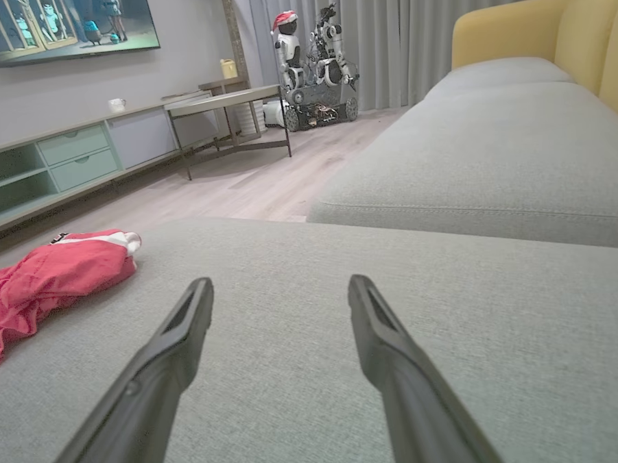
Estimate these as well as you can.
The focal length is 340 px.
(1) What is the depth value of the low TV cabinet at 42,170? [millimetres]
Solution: ~1738 millimetres
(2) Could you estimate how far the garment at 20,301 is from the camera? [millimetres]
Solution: ~290 millimetres
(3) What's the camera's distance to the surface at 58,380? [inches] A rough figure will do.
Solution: ~9 inches
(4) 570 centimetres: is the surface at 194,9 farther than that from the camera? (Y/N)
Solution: N
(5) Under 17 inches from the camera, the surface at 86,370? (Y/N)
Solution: Y
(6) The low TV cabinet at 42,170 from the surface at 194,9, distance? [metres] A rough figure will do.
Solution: ~2.09 metres
